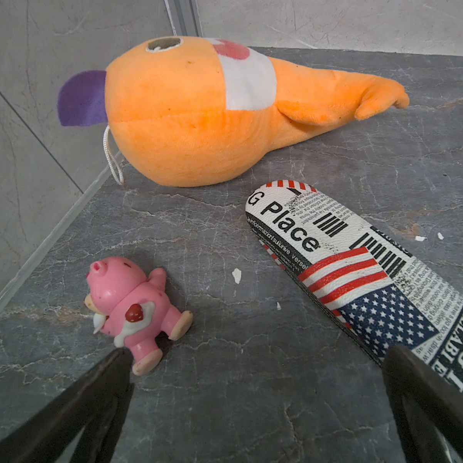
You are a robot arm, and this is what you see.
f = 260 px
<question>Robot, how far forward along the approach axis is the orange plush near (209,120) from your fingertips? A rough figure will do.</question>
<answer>4in</answer>
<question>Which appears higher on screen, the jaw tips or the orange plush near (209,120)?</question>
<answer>the orange plush near (209,120)</answer>
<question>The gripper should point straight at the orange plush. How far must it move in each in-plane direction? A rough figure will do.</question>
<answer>left by 1in and up by 3in</answer>
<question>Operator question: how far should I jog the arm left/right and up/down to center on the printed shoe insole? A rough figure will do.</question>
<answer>right by 2in and up by 0in</answer>
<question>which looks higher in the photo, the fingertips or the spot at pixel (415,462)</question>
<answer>the fingertips</answer>
